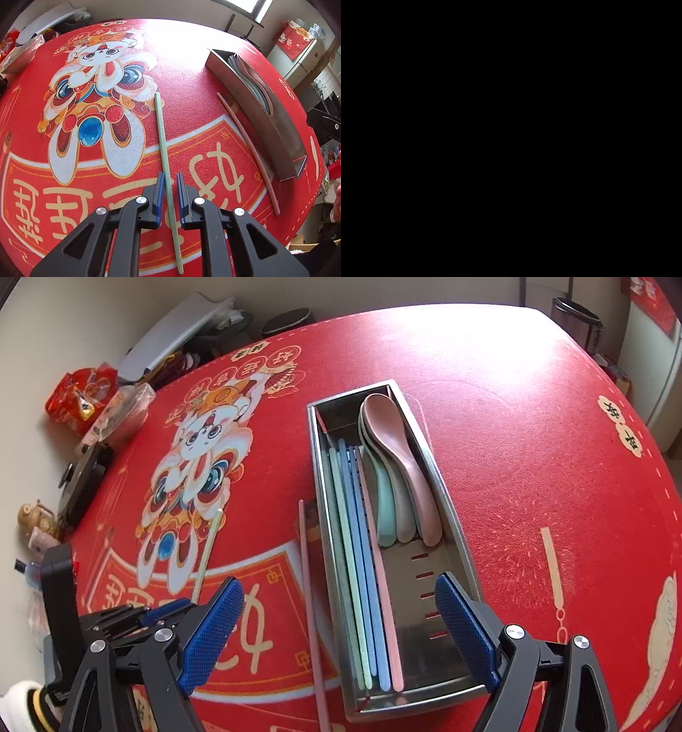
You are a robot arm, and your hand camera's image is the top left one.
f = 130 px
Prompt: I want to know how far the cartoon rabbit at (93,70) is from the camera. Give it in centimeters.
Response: 17.7

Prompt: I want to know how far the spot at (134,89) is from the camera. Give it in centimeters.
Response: 17.2

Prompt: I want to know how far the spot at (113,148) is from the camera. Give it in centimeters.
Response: 13.3

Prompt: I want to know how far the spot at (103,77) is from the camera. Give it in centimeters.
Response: 17.3

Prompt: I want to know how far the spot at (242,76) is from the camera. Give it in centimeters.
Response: 21.0

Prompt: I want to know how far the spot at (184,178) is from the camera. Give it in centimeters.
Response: 13.5

